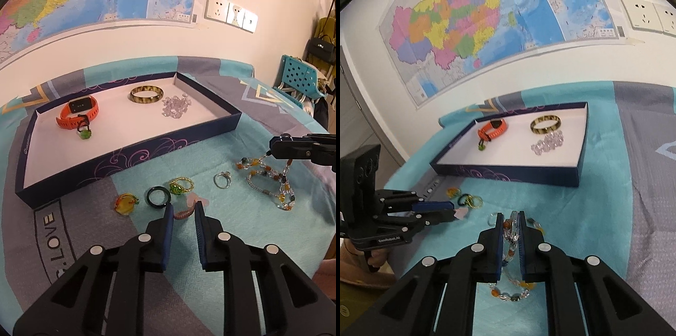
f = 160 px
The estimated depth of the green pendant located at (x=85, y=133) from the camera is 0.19m.
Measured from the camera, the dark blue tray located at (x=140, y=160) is 0.17m away.
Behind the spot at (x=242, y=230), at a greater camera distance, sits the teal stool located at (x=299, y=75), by 0.38m.
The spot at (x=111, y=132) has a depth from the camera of 0.20m.
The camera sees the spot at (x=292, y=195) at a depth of 0.15m.
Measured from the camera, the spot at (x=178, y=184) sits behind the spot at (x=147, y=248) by 0.08m.
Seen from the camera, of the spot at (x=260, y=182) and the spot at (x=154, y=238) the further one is the spot at (x=260, y=182).
